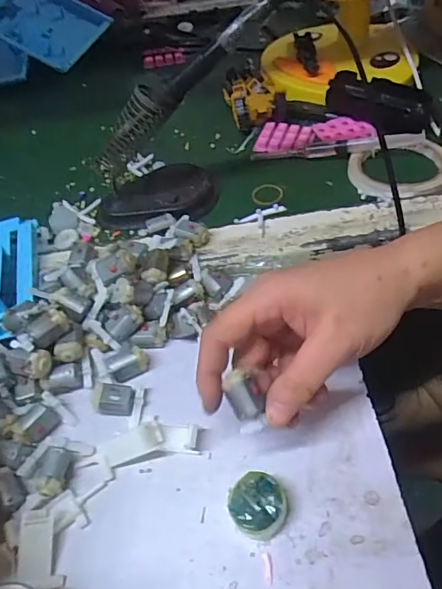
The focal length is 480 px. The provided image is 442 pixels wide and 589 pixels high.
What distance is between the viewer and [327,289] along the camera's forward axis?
0.864 feet

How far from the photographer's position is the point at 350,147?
1.566 feet

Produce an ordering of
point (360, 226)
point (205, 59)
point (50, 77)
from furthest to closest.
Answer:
point (50, 77) → point (360, 226) → point (205, 59)

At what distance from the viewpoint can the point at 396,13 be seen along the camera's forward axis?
65.8 centimetres

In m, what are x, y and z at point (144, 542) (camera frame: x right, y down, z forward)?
(-0.045, 0.148, 0.293)

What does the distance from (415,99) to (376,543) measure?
44.6 cm

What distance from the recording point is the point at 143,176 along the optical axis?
49.7 centimetres

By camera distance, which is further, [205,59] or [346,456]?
[205,59]

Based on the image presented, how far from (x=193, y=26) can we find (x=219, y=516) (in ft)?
2.350

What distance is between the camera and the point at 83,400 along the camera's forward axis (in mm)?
354

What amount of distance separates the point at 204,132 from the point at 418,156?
23.6cm

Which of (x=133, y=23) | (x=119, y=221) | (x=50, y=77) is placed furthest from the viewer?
(x=133, y=23)

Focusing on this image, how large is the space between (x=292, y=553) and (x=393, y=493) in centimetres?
7.0

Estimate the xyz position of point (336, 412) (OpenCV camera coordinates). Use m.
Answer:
(0.078, 0.079, 0.324)

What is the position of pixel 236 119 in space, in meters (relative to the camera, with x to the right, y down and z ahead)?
(0.017, -0.198, 0.533)

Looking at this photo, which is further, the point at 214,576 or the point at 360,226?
the point at 360,226

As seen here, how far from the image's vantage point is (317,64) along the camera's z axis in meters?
0.561

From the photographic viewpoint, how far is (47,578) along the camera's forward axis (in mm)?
281

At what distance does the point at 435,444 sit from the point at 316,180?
61.9 centimetres

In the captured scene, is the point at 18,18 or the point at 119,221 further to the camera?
the point at 18,18

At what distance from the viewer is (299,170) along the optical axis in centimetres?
48.9

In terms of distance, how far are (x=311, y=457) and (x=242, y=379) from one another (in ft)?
0.273

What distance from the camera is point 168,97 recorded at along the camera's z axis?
1.244 feet
